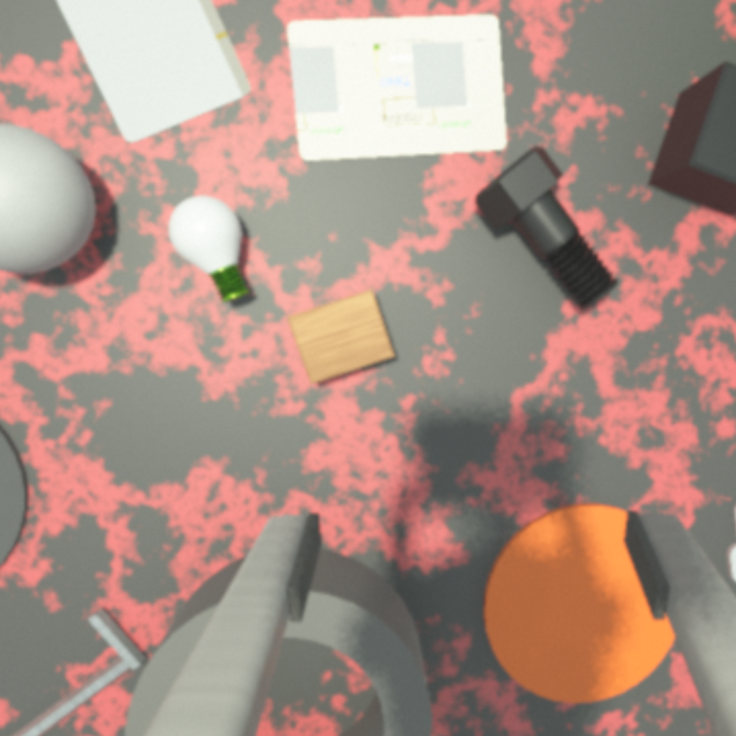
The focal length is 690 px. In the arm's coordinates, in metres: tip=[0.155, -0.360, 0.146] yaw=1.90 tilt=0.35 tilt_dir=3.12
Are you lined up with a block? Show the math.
Block: pixel (341, 337)
Going straight down, the gripper lands at: (400, 393)
Offset right in the image ≈ -0.024 m
Offset up in the image ≈ 0.025 m
Image right, in the arm's axes = (cos(yaw), sin(yaw)) = (cos(1.90), sin(1.90)) = (-0.323, 0.946)
Image up, in the arm's axes = (-sin(yaw), cos(yaw)) = (-0.946, -0.323)
Move = offset right × image right + offset up × image up = -0.024 × (-0.323, 0.946) + 0.025 × (-0.946, -0.323) = (-0.016, -0.031) m
Goal = tip + move = (0.155, -0.360) + (-0.016, -0.031) = (0.139, -0.391) m
Length of the move = √((-0.016)² + (-0.031)²) = 0.035 m
Lined up (within 0.02 m)? 0.035 ≥ 0.02, so no
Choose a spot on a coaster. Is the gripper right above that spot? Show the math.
Coaster: pixel (573, 607)
Going straight down, the gripper lands at: (400, 393)
Offset right in the image ≈ 0.078 m
Offset up in the image ≈ -0.100 m
Image right, in the arm's axes = (cos(yaw), sin(yaw)) = (cos(1.90), sin(1.90)) = (-0.323, 0.946)
Image up, in the arm's axes = (-sin(yaw), cos(yaw)) = (-0.946, -0.323)
Move = offset right × image right + offset up × image up = 0.078 × (-0.323, 0.946) + (-0.100) × (-0.946, -0.323) = (0.069, 0.106) m
Goal = tip + move = (0.155, -0.360) + (0.069, 0.106) = (0.224, -0.254) m
Length of the move = √(0.069² + 0.106²) = 0.126 m
Lined up (within 0.02 m)? 0.126 ≥ 0.02, so no
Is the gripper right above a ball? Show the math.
Ball: pixel (9, 197)
Going straight down, the gripper lands at: (400, 393)
Offset right in the image ≈ -0.130 m
Offset up in the image ≈ 0.072 m
Image right, in the arm's axes = (cos(yaw), sin(yaw)) = (cos(1.90), sin(1.90)) = (-0.323, 0.946)
Image up, in the arm's axes = (-sin(yaw), cos(yaw)) = (-0.946, -0.323)
Move = offset right × image right + offset up × image up = -0.130 × (-0.323, 0.946) + 0.072 × (-0.946, -0.323) = (-0.026, -0.146) m
Goal = tip + move = (0.155, -0.360) + (-0.026, -0.146) = (0.129, -0.506) m
Length of the move = √((-0.026)² + (-0.146)²) = 0.148 m
Lined up (within 0.02 m)? 0.148 ≥ 0.02, so no
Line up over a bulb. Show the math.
Bulb: pixel (210, 242)
Going straight down, the gripper lands at: (400, 393)
Offset right in the image ≈ -0.072 m
Offset up in the image ≈ 0.061 m
Image right, in the arm's axes = (cos(yaw), sin(yaw)) = (cos(1.90), sin(1.90)) = (-0.323, 0.946)
Image up, in the arm's axes = (-sin(yaw), cos(yaw)) = (-0.946, -0.323)
Move = offset right × image right + offset up × image up = -0.072 × (-0.323, 0.946) + 0.061 × (-0.946, -0.323) = (-0.034, -0.088) m
Goal = tip + move = (0.155, -0.360) + (-0.034, -0.088) = (0.121, -0.448) m
Length of the move = √((-0.034)² + (-0.088)²) = 0.094 m
Lined up to begin with (within 0.02 m)? 0.094 ≥ 0.02, so no
